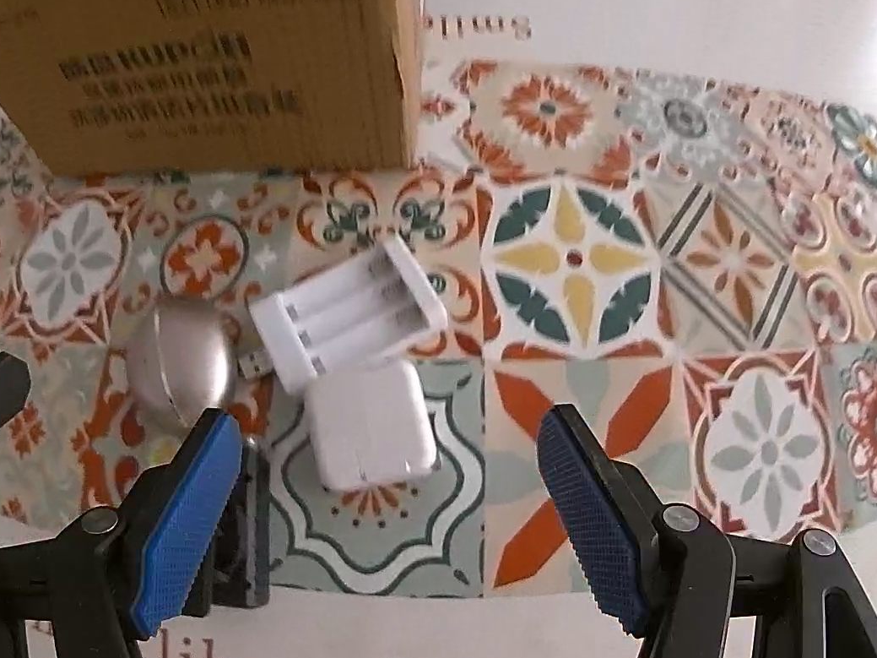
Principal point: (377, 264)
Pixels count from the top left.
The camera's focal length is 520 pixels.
What is the camera-relative position of the adapter, in mm, with the axes x forward, y left, z up?

[181, 6, -55]

